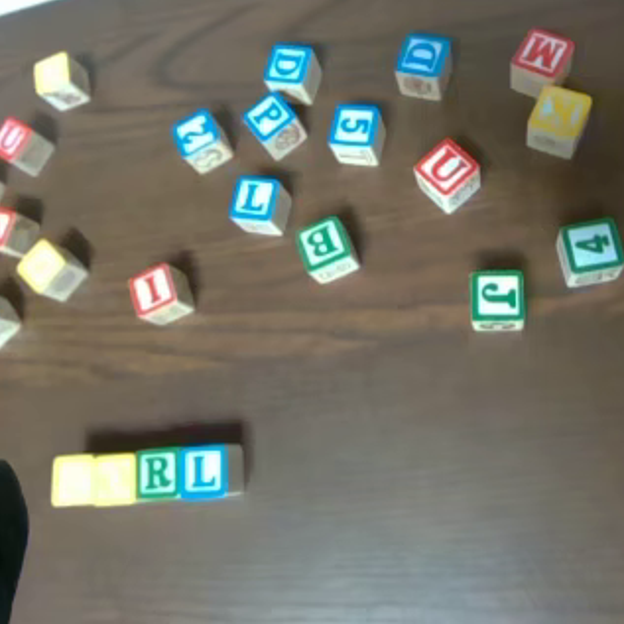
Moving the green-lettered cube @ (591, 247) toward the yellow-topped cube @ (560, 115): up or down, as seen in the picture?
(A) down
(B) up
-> B
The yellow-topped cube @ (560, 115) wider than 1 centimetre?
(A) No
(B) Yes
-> B
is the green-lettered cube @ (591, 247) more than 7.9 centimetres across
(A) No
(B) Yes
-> A
